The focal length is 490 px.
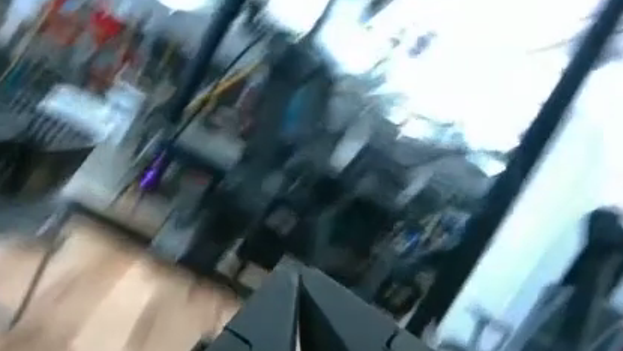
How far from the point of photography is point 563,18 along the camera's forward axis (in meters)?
2.65

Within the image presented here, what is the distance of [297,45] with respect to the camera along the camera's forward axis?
2.500 feet

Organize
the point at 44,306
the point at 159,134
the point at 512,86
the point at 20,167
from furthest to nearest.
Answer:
the point at 512,86 > the point at 159,134 > the point at 44,306 > the point at 20,167

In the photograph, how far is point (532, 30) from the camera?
2.68 m

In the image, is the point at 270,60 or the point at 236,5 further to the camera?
the point at 236,5

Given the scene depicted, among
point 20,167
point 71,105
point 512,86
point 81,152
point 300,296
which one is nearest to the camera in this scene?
point 300,296

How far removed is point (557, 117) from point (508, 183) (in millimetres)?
119

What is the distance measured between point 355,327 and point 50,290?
50.6 centimetres

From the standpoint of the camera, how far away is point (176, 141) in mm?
1129

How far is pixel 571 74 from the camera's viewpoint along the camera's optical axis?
30.34 inches

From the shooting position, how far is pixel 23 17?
342.7cm

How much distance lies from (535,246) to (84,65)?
3300 millimetres

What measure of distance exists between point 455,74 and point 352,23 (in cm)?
64.2

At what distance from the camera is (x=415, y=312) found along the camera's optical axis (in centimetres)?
81.3

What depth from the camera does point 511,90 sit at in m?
2.76

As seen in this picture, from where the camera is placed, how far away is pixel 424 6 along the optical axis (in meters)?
2.78

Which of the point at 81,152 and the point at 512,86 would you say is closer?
the point at 81,152

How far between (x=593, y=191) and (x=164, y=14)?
2.94 m

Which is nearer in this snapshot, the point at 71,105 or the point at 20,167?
the point at 20,167

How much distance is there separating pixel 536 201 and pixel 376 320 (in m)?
3.37

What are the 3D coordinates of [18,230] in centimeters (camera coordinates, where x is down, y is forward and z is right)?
(3.5, 29.2, -18.9)

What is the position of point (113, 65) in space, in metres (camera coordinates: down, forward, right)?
(-0.812, 3.462, -1.456)

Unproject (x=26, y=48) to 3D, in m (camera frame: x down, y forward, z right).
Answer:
(-0.958, 3.456, -2.138)
